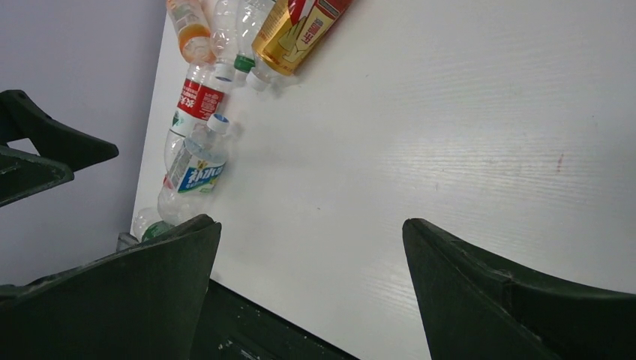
<question>If you counted objects on each side of the photo's vertical midline, which side's count, right or left, would include the bottle at column 190, row 178?</question>
<answer>left</answer>
<question>With the camera turning leftward, would whatever is at the centre of the current view leave the shot earlier or later than the bottle at column 190, row 178?</question>
<answer>earlier</answer>
<question>Turning the image 90 degrees counterclockwise, in which half would the white cap at column 217, row 121 land, top or bottom?</question>
<answer>bottom</answer>
